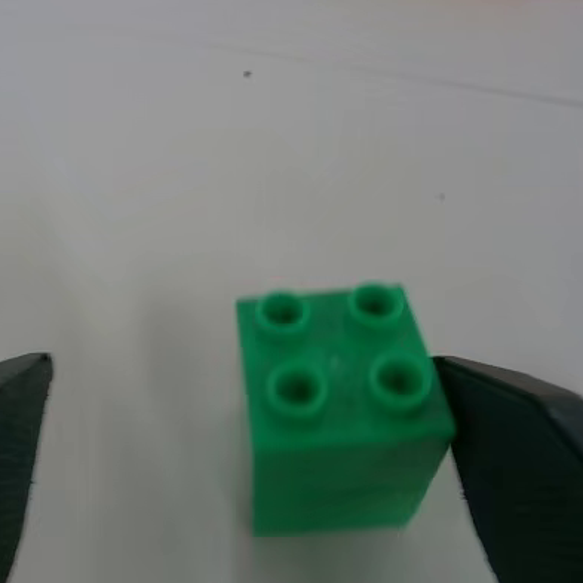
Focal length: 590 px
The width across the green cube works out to 3.1 centimeters.
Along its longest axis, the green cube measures 4.8 centimeters.
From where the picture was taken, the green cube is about 9.3 centimeters away.
